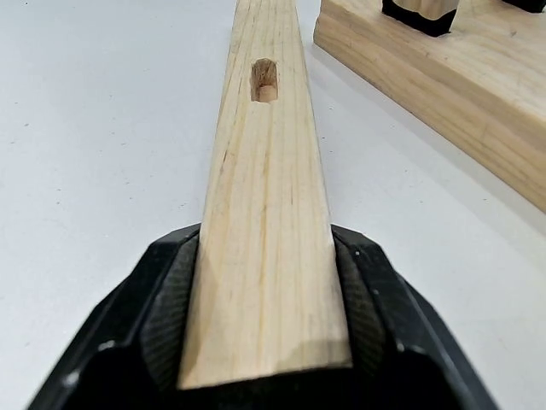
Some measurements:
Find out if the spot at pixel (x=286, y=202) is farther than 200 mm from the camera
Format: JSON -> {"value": false}
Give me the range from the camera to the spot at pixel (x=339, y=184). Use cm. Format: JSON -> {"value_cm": 11.3}
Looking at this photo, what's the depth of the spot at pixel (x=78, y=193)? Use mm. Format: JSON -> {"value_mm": 105}
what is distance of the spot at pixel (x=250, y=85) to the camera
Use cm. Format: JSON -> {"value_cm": 11.4}
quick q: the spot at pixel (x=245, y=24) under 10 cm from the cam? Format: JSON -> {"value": false}
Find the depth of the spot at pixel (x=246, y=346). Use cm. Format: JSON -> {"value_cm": 6.3}
